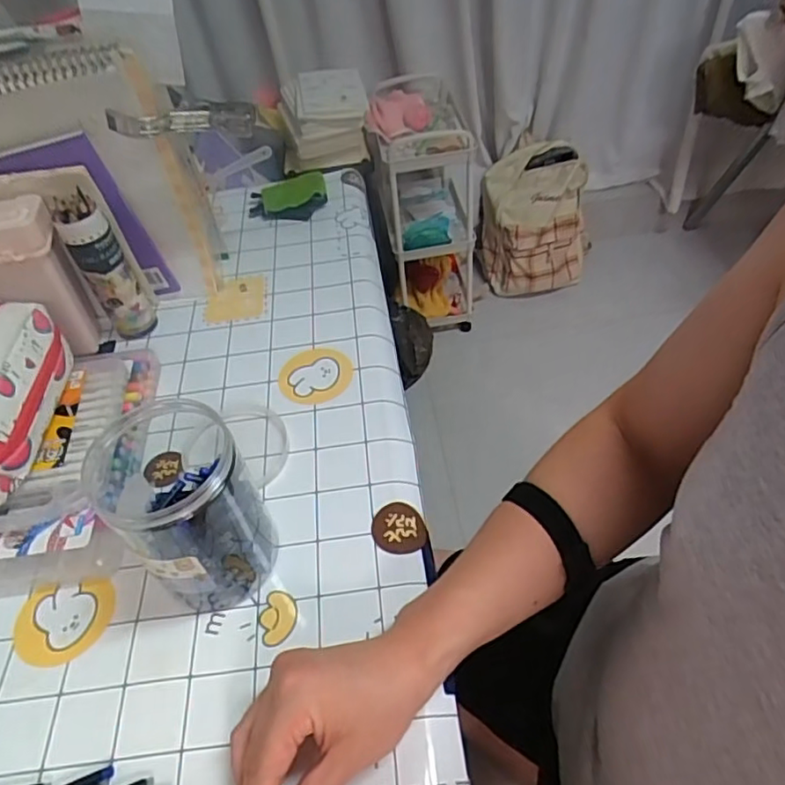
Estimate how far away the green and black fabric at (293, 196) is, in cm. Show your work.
Edge pixels: (249, 215), (326, 189)
Actual size: about 11.6 cm
Size in pixels = sqrt((326 - 249)^2 + (215 - 189)^2) = 81 px
Focal length: about 600 px
Distance from the camera = focal length * actual size / size in pixels = 600 * 11.6 / 81 = 85.9 cm
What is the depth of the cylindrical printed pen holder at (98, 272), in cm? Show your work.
Edge pixels: (65, 196), (144, 336)
Actual size: about 17.5 cm
Size in pixels = sqrt((144 - 65)^2 + (336 - 196)^2) = 161 px
Distance from the camera = focal length * actual size / size in pixels = 600 * 17.5 / 161 = 65.2 cm
